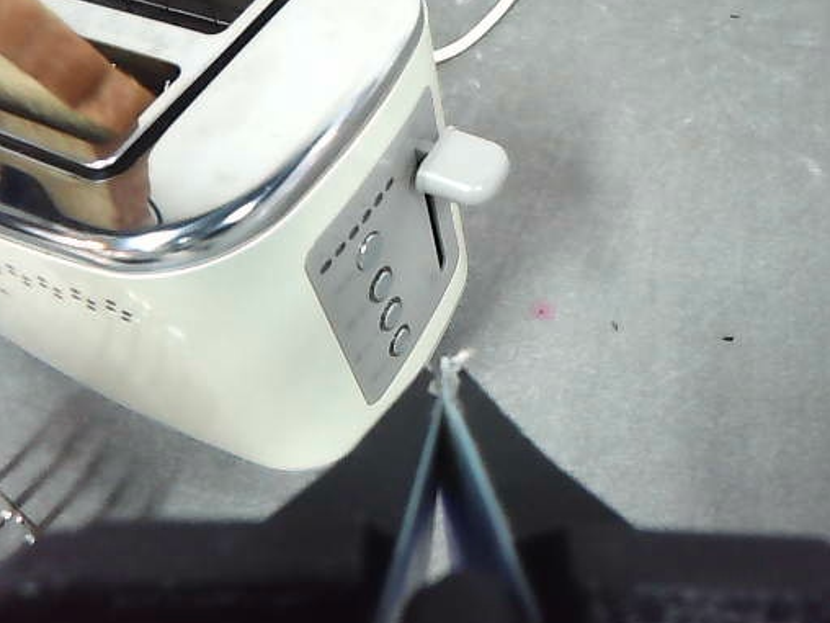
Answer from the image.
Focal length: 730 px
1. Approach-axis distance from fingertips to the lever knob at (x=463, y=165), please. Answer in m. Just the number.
0.144
